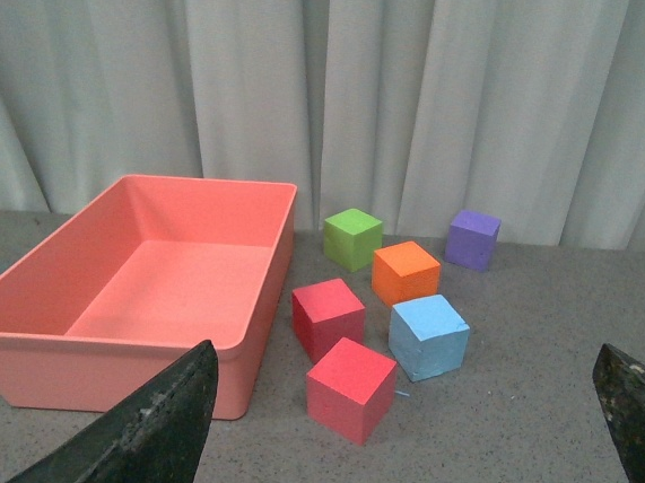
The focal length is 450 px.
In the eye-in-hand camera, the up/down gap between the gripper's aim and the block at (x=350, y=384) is 206 mm down.
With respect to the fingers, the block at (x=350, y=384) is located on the left.
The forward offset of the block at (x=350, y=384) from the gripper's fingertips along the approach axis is 208 mm.
